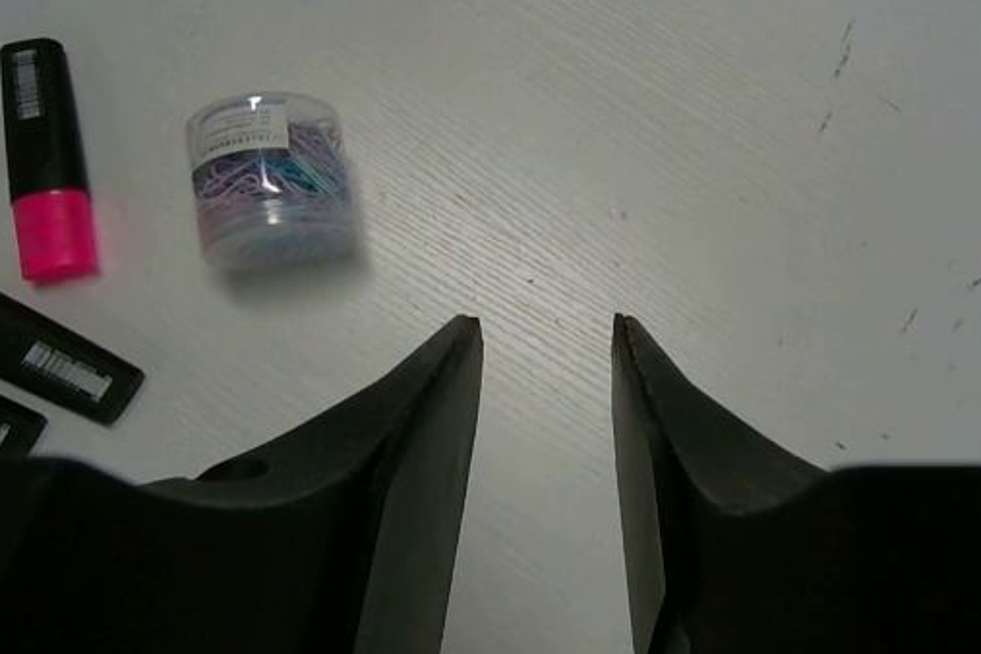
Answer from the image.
Input: What is the lateral distance, with direction, from the gripper tips to the pink marker at (x=55, y=225), in centimetres?
Output: left by 20.1 cm
Input: Forward distance along the gripper's pointing direction, fingertips to the pink marker at (x=55, y=225), in centimetres?
Output: 11.3 cm
